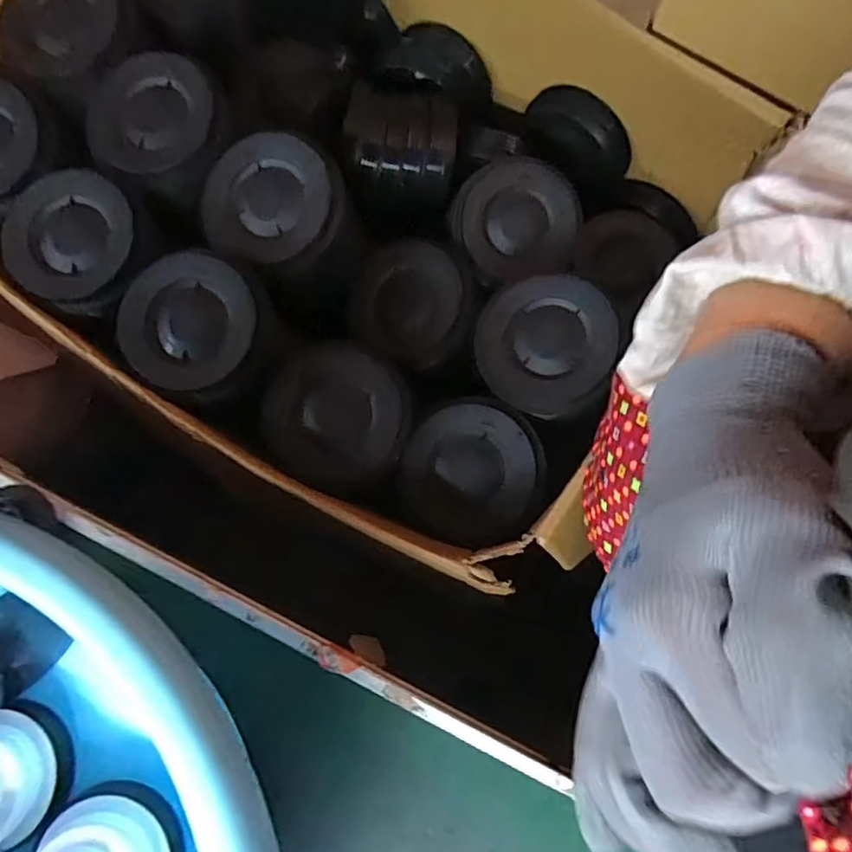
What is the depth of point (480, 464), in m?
0.468
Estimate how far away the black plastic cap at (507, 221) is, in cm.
55.5
